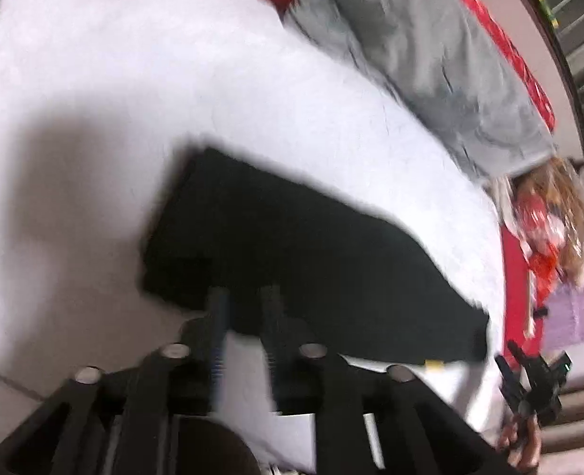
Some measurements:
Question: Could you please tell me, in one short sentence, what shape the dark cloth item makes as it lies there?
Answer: It makes a long, roughly rectangular shape with uneven edges.

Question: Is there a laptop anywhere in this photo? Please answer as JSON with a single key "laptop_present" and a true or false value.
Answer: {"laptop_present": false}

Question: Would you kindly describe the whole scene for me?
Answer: A black piece of clothing or cloth is laid out on a pale, bed-like surface, with grey and red patterned fabric along the upper right. Dark gripper parts with round fasteners reach in from the bottom of the picture. The image is somewhat blurry, and colourful items can be seen at the right edge.

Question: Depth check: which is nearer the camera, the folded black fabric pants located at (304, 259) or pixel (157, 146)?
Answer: Pixel (157, 146).

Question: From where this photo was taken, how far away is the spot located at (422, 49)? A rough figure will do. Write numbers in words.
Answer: Three hundred seventy millimetres.

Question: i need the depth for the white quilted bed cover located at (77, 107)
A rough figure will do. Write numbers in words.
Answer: One hundred sixty-four millimetres.

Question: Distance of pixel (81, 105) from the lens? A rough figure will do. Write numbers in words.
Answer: One hundred sixty-seven millimetres.

